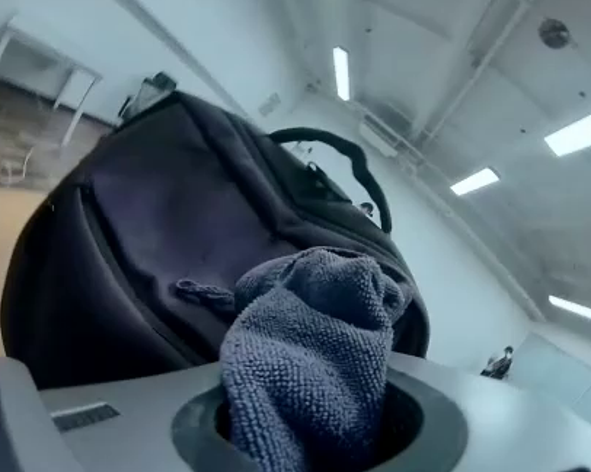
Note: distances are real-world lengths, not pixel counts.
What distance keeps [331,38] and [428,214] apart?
3.821m

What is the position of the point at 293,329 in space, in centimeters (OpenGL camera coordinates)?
(-0.1, -3.4, -7.6)

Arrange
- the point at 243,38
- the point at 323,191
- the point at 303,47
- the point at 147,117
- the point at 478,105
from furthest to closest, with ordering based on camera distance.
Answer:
the point at 303,47
the point at 243,38
the point at 478,105
the point at 323,191
the point at 147,117

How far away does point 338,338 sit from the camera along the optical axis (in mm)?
71

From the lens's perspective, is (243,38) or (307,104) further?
(307,104)

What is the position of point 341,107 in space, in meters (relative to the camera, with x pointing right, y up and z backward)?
(1.002, 2.996, -4.601)

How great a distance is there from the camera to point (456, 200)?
3.749 metres

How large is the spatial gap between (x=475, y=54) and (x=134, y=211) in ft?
10.284

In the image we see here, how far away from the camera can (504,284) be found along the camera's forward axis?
11.823 ft

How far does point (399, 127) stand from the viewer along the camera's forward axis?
382.9cm

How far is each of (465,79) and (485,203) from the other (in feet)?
9.074

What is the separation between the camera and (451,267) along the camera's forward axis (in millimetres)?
3956

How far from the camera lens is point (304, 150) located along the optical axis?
483.6cm

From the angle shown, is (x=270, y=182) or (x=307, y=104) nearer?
(x=270, y=182)

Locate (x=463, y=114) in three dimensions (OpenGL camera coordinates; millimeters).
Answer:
(2434, 1833, -2457)

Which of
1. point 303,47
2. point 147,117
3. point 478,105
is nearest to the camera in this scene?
point 147,117

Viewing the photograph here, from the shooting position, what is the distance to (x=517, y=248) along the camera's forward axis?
3.327 m

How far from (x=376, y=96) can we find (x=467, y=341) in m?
5.692

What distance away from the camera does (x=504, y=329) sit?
11.742 ft

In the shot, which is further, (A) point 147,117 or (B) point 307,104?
(B) point 307,104

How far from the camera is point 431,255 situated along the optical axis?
407.6cm

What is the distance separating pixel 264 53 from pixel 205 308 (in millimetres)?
4553

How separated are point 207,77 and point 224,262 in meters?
4.083
